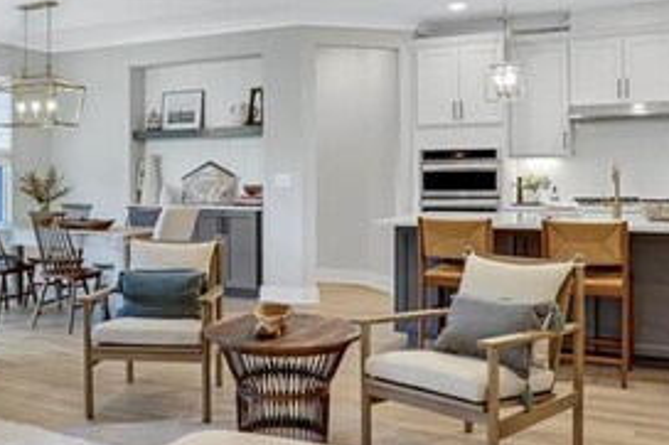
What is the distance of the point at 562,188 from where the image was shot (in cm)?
815

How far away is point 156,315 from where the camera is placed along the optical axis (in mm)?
4137

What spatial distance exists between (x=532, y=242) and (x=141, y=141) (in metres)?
4.92

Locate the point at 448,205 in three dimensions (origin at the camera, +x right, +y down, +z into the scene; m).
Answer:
(1.07, -0.19, 8.11)

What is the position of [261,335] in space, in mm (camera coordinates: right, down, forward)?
(-304, 450, 3230)

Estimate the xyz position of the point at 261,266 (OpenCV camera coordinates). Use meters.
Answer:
(-0.76, 0.44, 8.03)

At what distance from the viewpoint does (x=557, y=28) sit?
7867 millimetres

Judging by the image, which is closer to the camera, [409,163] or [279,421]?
[279,421]

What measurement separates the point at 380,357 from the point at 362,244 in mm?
5259

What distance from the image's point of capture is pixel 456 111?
8.03 metres

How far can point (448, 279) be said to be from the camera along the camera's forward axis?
17.4 ft

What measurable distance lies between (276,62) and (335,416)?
440cm

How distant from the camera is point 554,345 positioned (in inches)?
145

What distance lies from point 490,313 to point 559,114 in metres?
4.88

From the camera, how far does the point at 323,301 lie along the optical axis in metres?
7.78

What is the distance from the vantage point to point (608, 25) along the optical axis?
7.66m

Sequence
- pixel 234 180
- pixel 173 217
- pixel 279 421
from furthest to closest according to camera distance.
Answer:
pixel 234 180 → pixel 173 217 → pixel 279 421

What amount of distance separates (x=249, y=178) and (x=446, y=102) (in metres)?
2.24

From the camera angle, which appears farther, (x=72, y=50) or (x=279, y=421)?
(x=72, y=50)

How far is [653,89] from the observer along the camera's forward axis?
7585 millimetres

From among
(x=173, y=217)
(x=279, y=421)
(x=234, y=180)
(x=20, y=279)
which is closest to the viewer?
(x=279, y=421)

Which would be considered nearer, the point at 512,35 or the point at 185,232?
the point at 185,232

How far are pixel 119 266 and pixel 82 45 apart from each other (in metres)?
3.24
